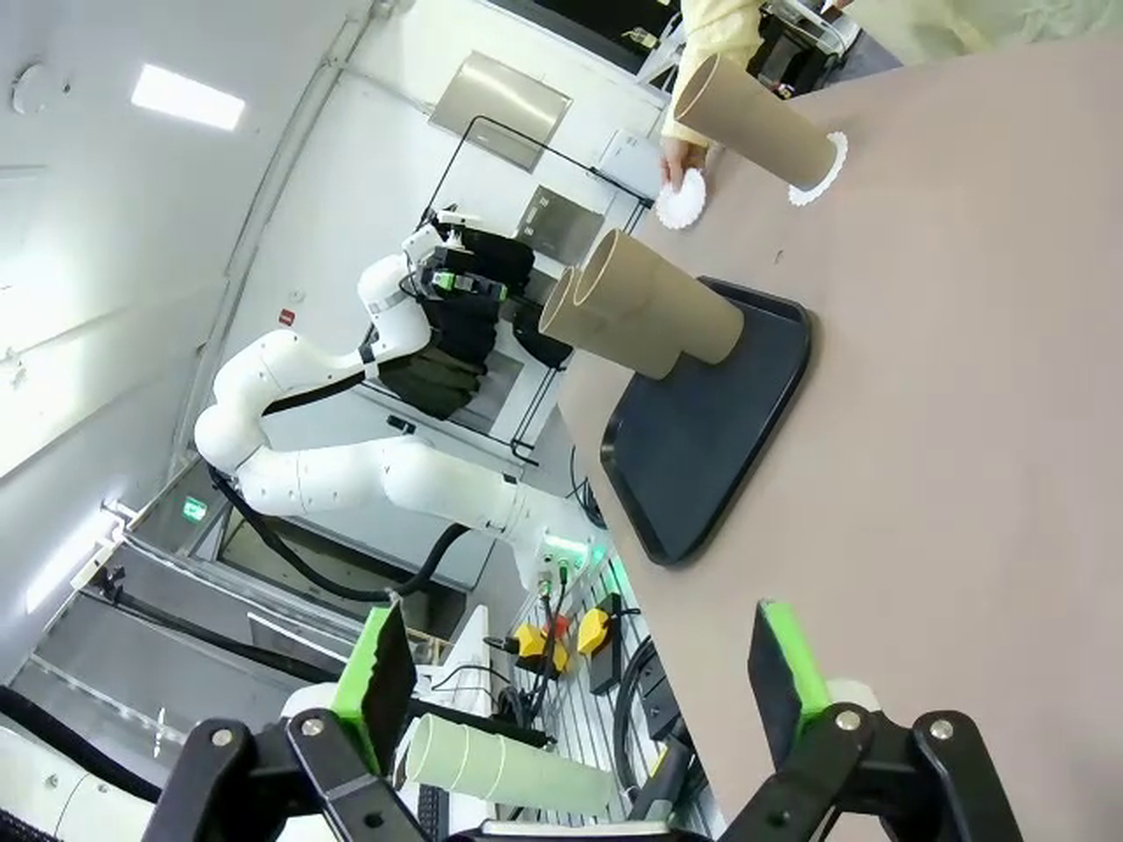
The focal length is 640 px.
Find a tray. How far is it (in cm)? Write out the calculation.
Location: (711, 439)
Opposite edges: (633, 525), (768, 295)
Apparent span = sqrt((768 - 633)**2 + (525 - 295)**2) = 267 px
Real span ~ 26.5 cm
Distance from the camera = focal length * real span / apparent span = 640 * 26.5 / 267 = 63.5 cm
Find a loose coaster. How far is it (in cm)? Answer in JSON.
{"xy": [683, 206], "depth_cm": 93.6}
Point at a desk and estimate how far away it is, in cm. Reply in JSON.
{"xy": [985, 439], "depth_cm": 29.7}
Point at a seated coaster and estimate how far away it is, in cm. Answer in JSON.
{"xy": [837, 146], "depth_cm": 56.8}
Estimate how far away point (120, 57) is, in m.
1.700
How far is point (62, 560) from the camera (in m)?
2.720
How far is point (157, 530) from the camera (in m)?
3.607
